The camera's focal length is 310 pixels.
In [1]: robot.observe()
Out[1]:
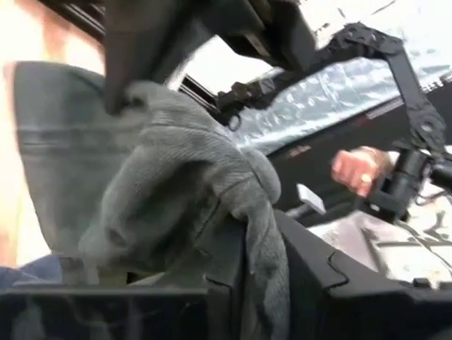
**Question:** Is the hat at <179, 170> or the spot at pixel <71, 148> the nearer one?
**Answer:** the hat at <179, 170>

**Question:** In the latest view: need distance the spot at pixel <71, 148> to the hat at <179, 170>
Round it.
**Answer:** about 3 inches

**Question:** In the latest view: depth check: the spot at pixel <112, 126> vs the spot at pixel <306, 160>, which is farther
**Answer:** the spot at pixel <306, 160>

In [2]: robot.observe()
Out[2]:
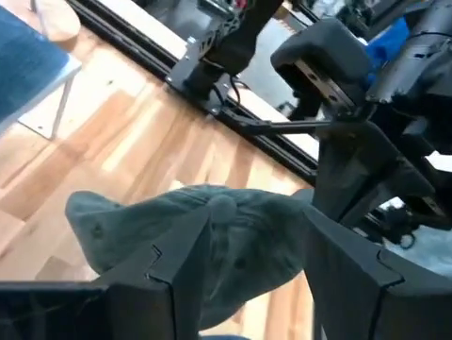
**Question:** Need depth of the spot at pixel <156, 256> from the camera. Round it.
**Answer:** about 3 inches

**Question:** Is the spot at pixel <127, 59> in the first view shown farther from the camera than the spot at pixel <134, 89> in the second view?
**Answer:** no

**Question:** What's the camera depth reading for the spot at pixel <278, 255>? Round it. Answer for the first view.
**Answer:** about 3 inches

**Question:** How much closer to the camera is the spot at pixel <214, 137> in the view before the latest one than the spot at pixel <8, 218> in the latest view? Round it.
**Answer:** 10 inches

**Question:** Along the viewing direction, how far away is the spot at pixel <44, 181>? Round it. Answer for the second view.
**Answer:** about 16 inches

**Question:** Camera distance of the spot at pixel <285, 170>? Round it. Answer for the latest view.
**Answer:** about 28 inches

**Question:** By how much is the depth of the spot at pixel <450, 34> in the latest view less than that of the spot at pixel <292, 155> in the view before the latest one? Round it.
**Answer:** 93 inches

